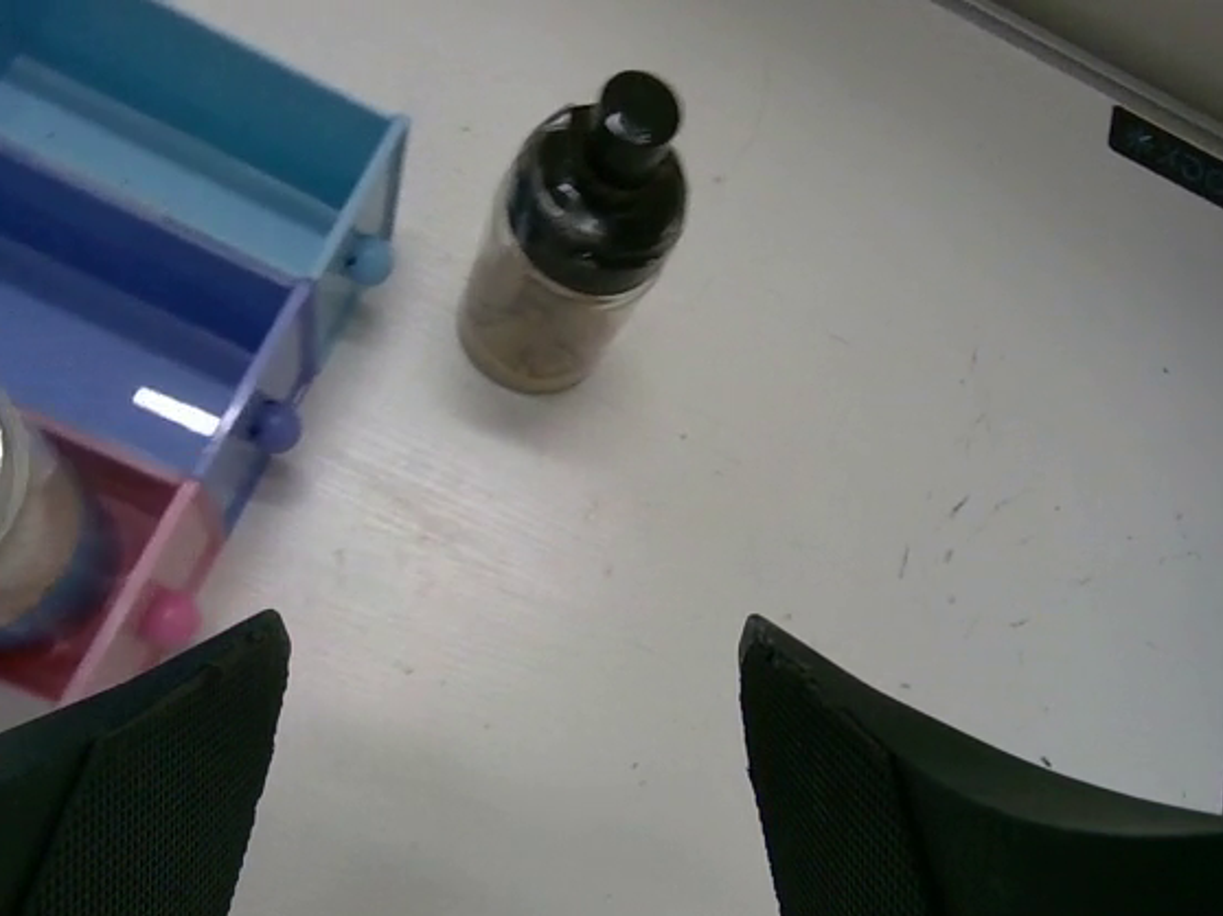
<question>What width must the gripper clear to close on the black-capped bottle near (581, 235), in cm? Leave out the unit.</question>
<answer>5.7</answer>
